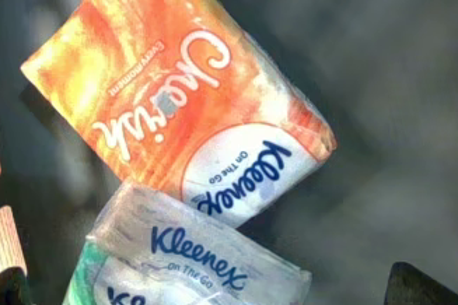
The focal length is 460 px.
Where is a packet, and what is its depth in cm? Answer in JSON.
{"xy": [160, 80], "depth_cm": 11.6}
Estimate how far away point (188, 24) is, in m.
0.113
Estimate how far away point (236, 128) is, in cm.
11.6
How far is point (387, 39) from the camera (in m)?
0.134
